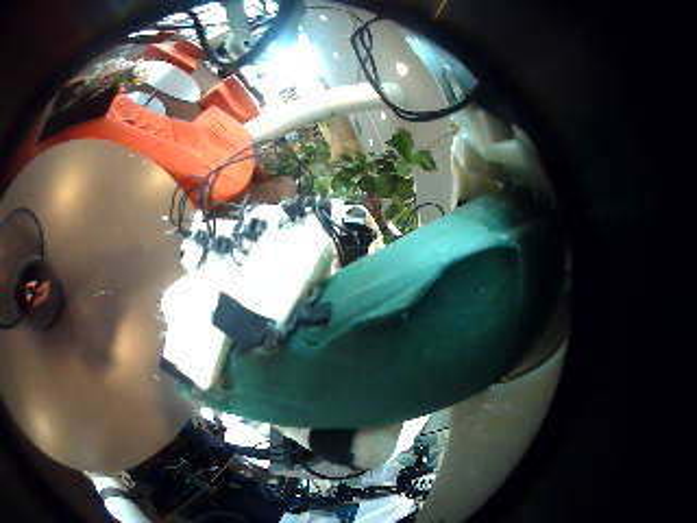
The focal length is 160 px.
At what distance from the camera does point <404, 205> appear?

1.3 m

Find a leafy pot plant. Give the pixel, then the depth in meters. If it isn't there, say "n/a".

<360, 175>, 1.5 m

